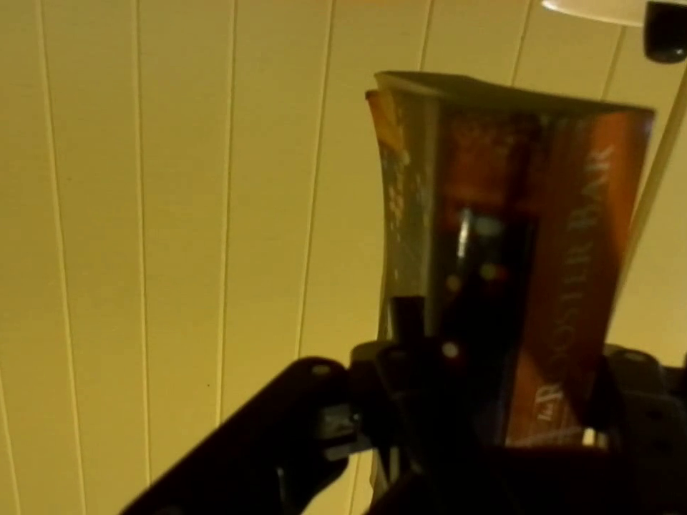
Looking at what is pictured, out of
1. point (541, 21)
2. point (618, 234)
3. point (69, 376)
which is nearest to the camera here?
point (618, 234)

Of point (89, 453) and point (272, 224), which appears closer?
point (272, 224)

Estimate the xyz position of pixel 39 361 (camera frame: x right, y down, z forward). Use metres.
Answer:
(-0.335, 0.115, 0.596)

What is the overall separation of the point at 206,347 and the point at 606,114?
1.732 ft

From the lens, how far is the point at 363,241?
1.691ft

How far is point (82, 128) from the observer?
49.4cm

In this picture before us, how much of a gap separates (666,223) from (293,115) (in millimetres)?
362

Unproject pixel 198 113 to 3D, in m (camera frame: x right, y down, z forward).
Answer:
(-0.130, -0.130, 0.480)

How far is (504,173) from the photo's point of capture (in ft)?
0.352

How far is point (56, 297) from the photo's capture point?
0.563 meters

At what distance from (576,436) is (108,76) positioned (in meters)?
0.482

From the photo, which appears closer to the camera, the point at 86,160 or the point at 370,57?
the point at 370,57

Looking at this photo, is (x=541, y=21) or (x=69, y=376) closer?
(x=541, y=21)

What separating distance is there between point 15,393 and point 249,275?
1.048 ft

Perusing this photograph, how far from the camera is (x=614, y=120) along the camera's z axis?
0.330 ft

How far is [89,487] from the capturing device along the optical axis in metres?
0.664

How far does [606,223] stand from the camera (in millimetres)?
109

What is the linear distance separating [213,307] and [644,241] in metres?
0.433

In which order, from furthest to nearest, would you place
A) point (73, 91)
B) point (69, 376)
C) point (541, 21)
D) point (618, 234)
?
point (69, 376) > point (73, 91) > point (541, 21) > point (618, 234)

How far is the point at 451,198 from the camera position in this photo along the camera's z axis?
11.7 centimetres

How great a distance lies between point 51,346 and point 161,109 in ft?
0.973

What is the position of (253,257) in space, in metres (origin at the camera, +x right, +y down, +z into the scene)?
(-0.089, 0.000, 0.529)

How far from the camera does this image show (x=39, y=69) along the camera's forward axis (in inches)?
18.79
